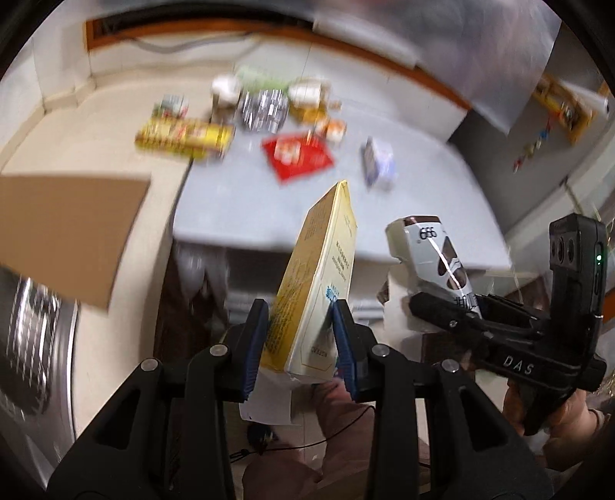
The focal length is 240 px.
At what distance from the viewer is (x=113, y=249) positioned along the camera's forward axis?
21.4 cm

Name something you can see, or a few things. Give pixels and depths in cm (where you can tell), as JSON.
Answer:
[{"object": "red packet", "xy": [298, 154], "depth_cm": 35.3}, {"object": "grey table", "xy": [238, 192], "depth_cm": 30.9}, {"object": "washing machine drum", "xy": [31, 327]}, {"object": "small blue-white box", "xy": [379, 164], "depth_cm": 37.1}, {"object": "yellow wrapper", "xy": [185, 137], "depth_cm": 29.5}]

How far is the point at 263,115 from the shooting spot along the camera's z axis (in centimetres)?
34.5

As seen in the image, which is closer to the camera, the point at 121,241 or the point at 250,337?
the point at 250,337

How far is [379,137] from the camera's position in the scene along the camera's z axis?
491mm

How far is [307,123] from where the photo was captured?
16.22 inches

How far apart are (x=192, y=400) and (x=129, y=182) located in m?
0.324

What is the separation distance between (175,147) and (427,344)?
38.4 cm

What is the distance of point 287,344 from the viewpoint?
104 mm

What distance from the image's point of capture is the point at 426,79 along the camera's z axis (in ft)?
1.380

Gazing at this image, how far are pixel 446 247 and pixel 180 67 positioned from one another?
631 millimetres

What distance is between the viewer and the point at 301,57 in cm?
40.3

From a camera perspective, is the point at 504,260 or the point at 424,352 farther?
the point at 504,260

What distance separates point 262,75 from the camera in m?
0.381

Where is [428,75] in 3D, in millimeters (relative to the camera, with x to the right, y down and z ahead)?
(308, -419, 408)

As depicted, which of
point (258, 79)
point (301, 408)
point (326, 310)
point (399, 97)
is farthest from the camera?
point (301, 408)

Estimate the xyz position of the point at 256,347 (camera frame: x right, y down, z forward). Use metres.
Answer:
(-0.019, 0.041, 0.089)

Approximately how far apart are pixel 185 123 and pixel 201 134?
5.0cm
